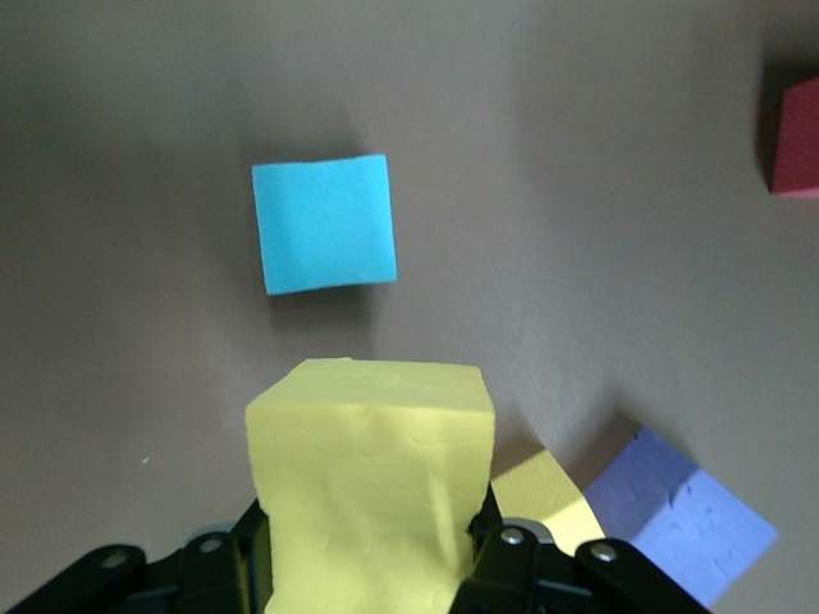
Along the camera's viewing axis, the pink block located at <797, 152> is 27.7 centimetres out.
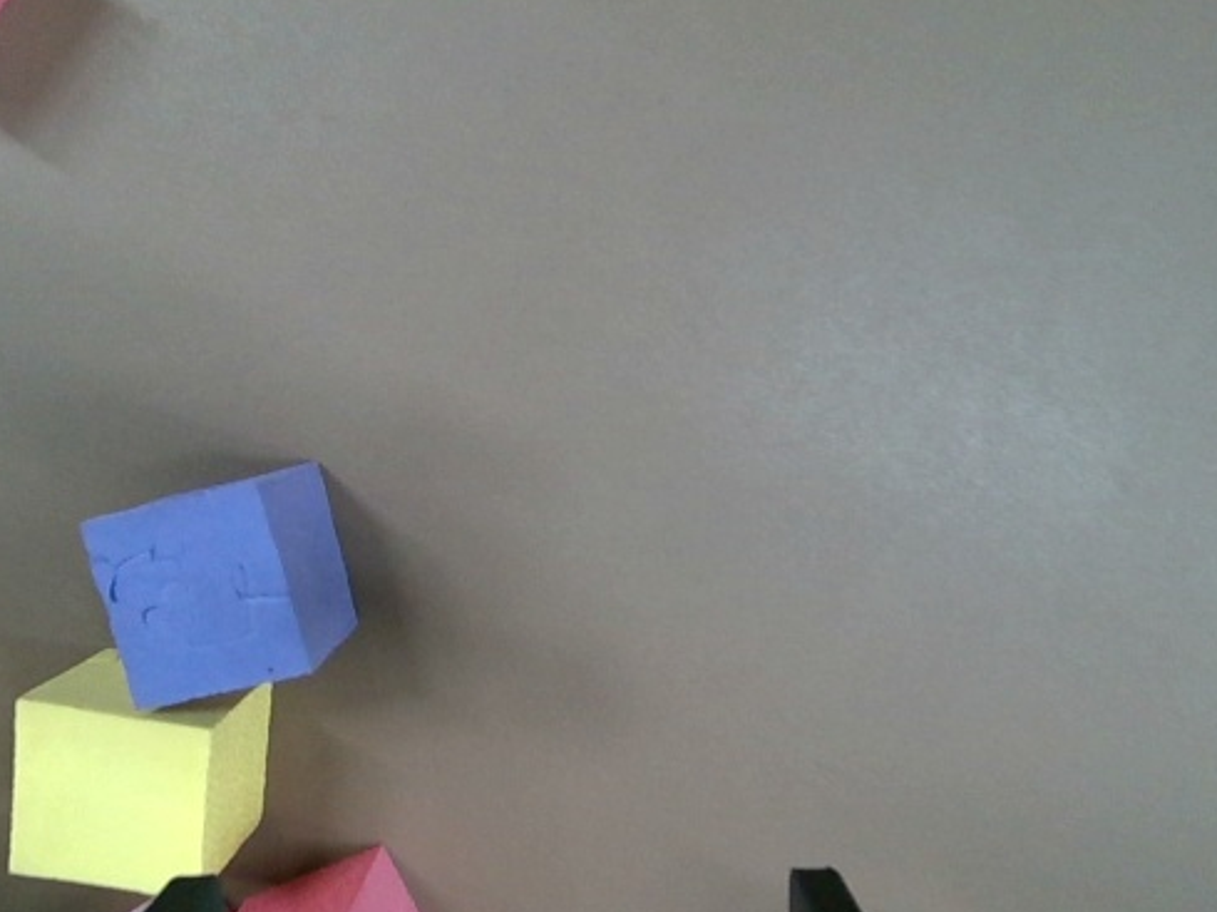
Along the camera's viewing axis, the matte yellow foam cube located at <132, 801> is 30.3 centimetres out.
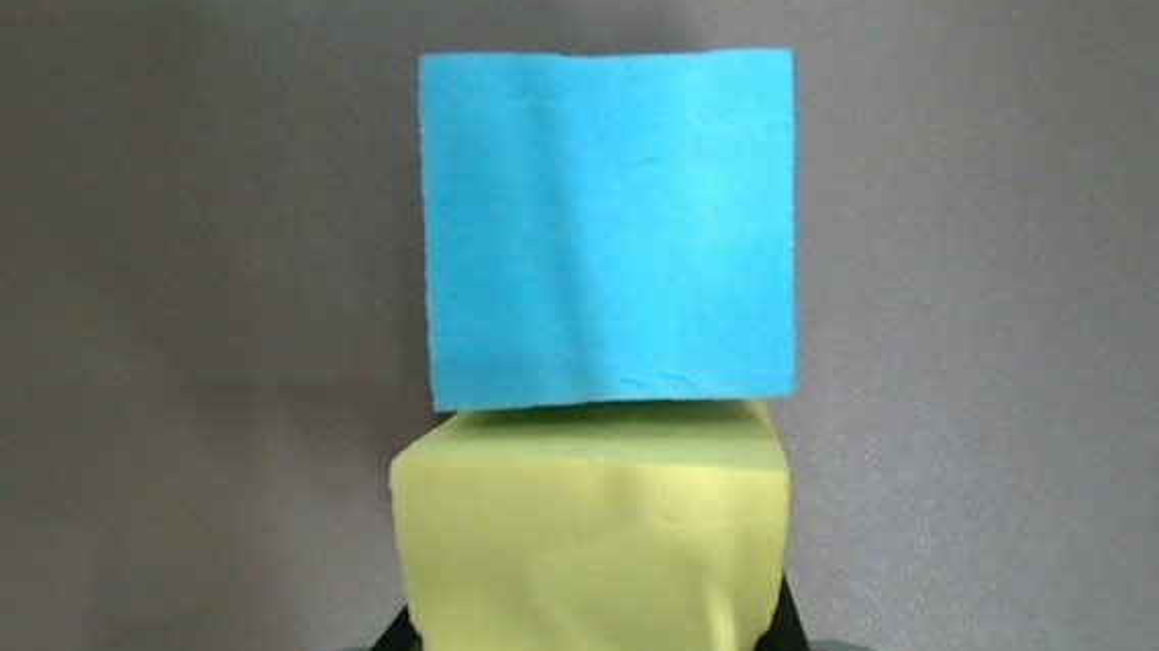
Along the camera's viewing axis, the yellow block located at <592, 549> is 12.8 centimetres out.
